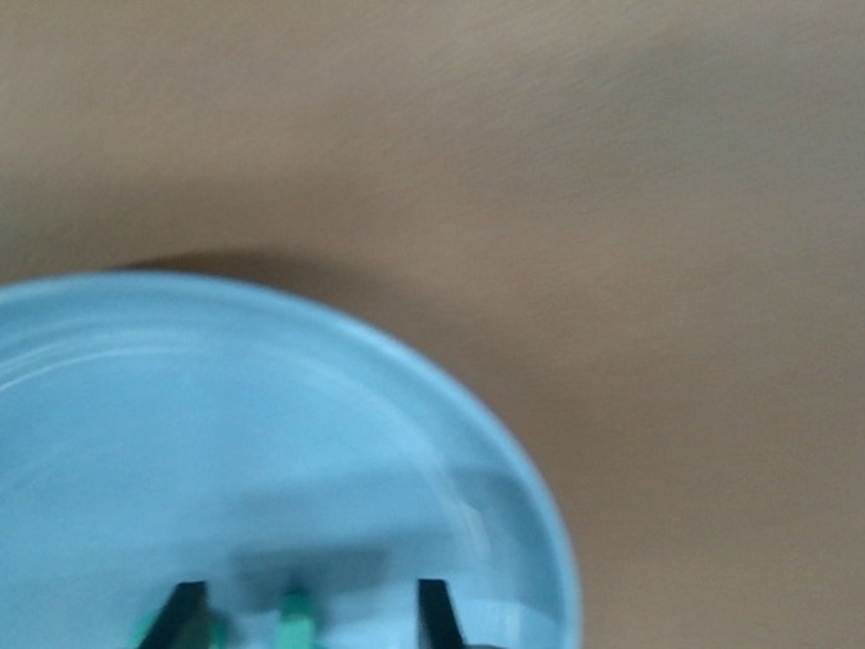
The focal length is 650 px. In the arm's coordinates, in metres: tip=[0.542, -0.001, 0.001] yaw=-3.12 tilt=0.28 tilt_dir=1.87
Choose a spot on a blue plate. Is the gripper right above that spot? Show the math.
Blue plate: at (14, 463)
Spot straight below the gripper: (312, 598)
Error right in the image ≈ -0.069 m
Error up in the image ≈ 0.043 m
Image right, in the arm's axes = (cos(yaw), sin(yaw)) = (cos(-3.12), sin(-3.12)) = (-1.000, -0.022)
Image up, in the arm's axes = (-sin(yaw), cos(yaw)) = (0.022, -1.000)
Move = error right · image right + error up · image up = -0.069 · (-1.000, -0.022) + 0.043 · (0.022, -1.000) = (0.070, -0.041) m
Goal = tip + move = (0.542, -0.001) + (0.070, -0.041) = (0.612, -0.042) m
Distance to move = √(0.070² + (-0.041)²) = 0.081 m
Lined up (within 0.02 m)? 0.081 ≥ 0.02, so no
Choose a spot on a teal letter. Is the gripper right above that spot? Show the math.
Teal letter: at (302, 648)
Spot straight below the gripper: (312, 598)
Error right in the image ≈ -0.003 m
Error up in the image ≈ -0.011 m
Image right, in the arm's axes = (cos(yaw), sin(yaw)) = (cos(-3.12), sin(-3.12)) = (-1.000, -0.022)
Image up, in the arm's axes = (-sin(yaw), cos(yaw)) = (0.022, -1.000)
Move = error right · image right + error up · image up = -0.003 · (-1.000, -0.022) + (-0.011) · (0.022, -1.000) = (0.003, 0.011) m
Goal = tip + move = (0.542, -0.001) + (0.003, 0.011) = (0.545, 0.010) m
Distance to move = √(0.003² + 0.011²) = 0.011 m
Lined up (within 0.02 m)? 0.011 < 0.02, so yes
